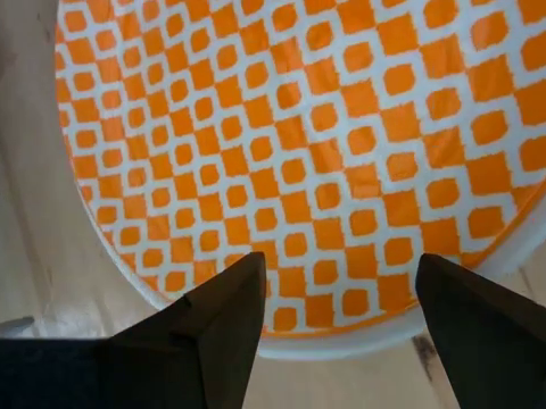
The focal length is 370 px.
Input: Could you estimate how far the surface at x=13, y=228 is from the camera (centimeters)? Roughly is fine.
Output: Around 27 cm.
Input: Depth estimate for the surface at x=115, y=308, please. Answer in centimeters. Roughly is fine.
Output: About 22 cm from the camera.
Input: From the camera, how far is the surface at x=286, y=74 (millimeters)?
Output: Maybe 137 mm.
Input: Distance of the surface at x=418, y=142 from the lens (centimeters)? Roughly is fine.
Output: Approximately 11 cm.
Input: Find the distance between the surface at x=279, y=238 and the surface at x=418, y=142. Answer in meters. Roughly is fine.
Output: They're about 0.06 m apart.
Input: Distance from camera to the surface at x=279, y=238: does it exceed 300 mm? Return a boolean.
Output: False
